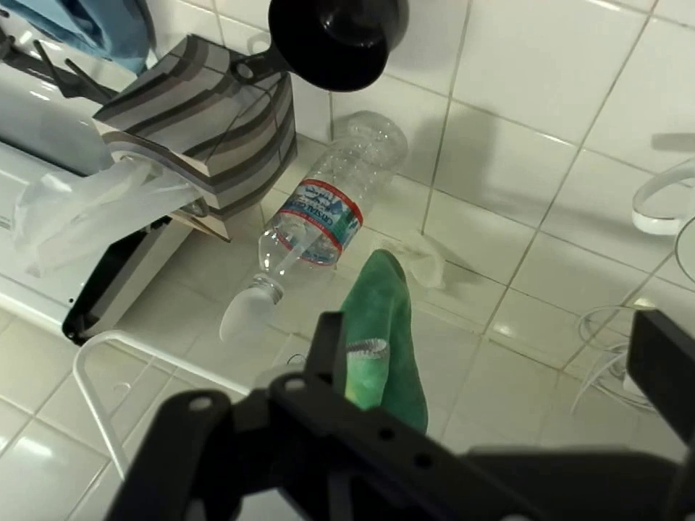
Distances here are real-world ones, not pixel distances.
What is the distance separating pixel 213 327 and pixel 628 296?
0.495 meters

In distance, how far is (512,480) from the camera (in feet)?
0.280

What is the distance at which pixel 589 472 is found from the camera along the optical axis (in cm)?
8.7

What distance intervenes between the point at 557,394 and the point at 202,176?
19.35 inches

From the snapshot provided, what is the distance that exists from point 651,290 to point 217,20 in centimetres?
48.3

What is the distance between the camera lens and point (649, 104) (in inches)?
14.07

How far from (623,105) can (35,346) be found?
0.700 m

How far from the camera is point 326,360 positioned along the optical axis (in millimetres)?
128

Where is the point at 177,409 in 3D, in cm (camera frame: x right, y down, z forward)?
(-3.3, 2.9, 10.7)

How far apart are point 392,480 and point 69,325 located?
618 mm

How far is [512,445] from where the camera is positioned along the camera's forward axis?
24.26 inches

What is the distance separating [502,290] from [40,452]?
55.3 cm

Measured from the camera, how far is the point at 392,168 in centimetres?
48.9

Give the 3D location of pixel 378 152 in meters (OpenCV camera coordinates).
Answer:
(0.028, -0.096, 0.470)

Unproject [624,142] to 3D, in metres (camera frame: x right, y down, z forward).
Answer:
(0.211, -0.091, 0.390)

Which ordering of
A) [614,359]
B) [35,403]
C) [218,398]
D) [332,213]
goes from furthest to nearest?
[35,403] > [614,359] > [332,213] > [218,398]

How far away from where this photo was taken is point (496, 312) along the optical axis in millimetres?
650

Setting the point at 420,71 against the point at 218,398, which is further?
the point at 420,71

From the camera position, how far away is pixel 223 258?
2.487 feet

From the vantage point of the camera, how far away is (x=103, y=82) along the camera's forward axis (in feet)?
2.243

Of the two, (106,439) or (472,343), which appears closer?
(106,439)

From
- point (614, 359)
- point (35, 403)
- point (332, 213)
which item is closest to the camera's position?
point (332, 213)

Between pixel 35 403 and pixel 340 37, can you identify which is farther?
pixel 35 403
